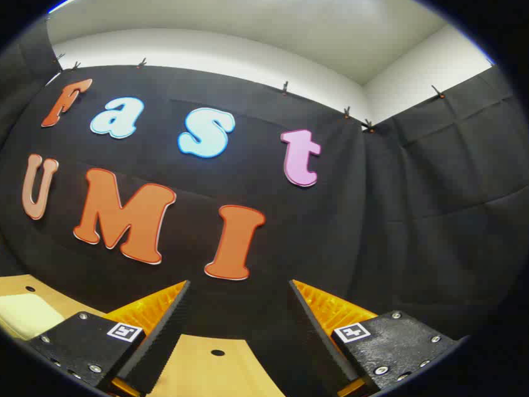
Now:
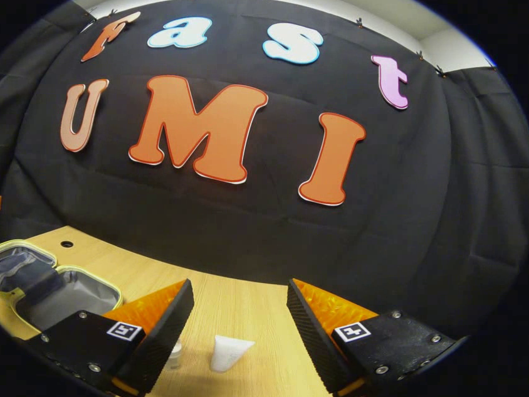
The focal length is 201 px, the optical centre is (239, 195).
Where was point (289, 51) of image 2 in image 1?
[200, 143]
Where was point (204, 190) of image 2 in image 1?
[131, 265]
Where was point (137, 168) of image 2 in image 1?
[80, 243]
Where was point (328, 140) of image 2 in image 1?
[228, 229]
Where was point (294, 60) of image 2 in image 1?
[202, 154]
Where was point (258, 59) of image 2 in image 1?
[173, 154]
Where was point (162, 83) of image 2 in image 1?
[96, 175]
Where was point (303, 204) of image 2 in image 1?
[212, 279]
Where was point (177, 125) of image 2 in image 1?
[108, 215]
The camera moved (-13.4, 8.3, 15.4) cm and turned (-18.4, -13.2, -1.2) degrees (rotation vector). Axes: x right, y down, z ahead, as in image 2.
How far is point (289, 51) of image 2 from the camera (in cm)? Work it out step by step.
Match in image 1: (200, 143)
Lens distortion: too large to triangulate
Depth ≈ 45.1 cm
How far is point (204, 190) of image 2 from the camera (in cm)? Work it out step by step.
Match in image 1: (131, 265)
Lens distortion: too large to triangulate
Depth ≈ 55.6 cm
